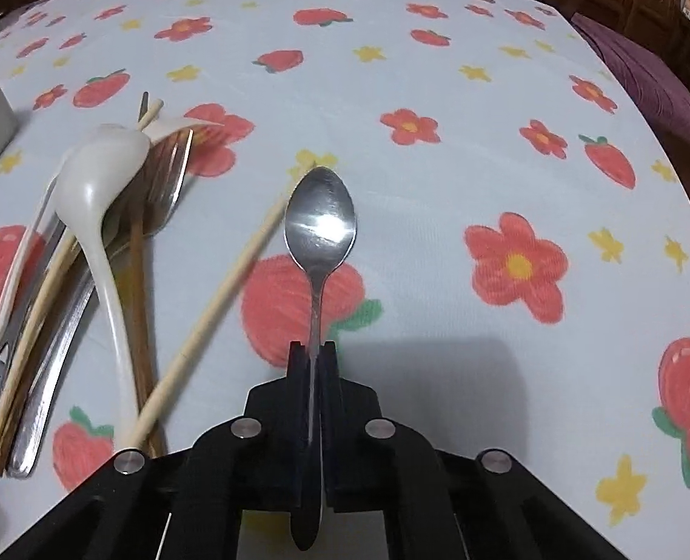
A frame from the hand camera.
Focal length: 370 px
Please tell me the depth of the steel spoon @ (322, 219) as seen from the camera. 15.5 cm.
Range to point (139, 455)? 6.5 cm.
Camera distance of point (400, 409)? 12.5 cm.
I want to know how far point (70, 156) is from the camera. 13.4 cm.
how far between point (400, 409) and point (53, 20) 66.6 cm.
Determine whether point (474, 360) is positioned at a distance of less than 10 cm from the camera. No.
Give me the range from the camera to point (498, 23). 31.4 cm.
